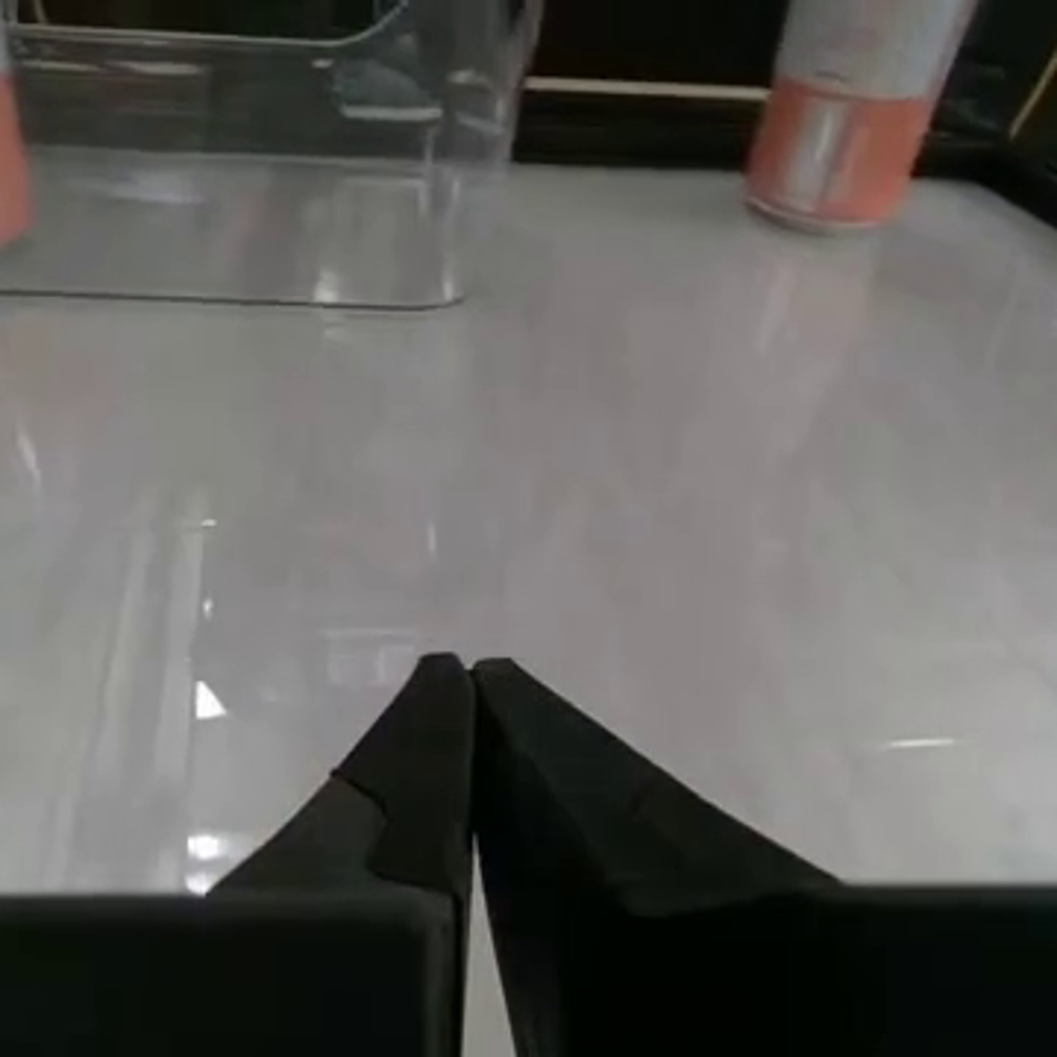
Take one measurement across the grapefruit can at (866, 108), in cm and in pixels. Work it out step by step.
Actual size ≈ 6.3 cm
Edge pixels: (773, 83), (928, 125)
Apparent size = sqrt((928 - 773)^2 + (125 - 83)^2) = 161 px
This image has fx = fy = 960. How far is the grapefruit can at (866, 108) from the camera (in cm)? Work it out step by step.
Depth = focal length * actual size / apparent size = 960 * 6.3 / 161 = 37.6 cm
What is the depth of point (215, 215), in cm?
29.7
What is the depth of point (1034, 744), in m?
0.192
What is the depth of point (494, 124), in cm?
28.3
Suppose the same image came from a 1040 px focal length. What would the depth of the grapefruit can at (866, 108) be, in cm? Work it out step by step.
Depth = focal length * actual size / apparent size = 1040 * 6.3 / 161 = 40.7 cm
